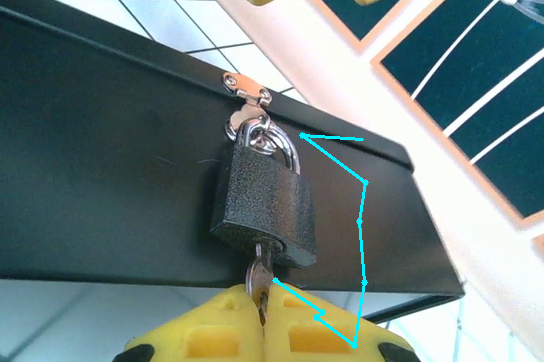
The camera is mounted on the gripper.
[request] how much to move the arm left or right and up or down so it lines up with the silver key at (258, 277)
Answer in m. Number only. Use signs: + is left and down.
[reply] (+0.001, -0.008)
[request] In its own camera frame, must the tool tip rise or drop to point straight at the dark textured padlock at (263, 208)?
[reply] up
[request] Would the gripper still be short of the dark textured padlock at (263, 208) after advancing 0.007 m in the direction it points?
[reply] Yep
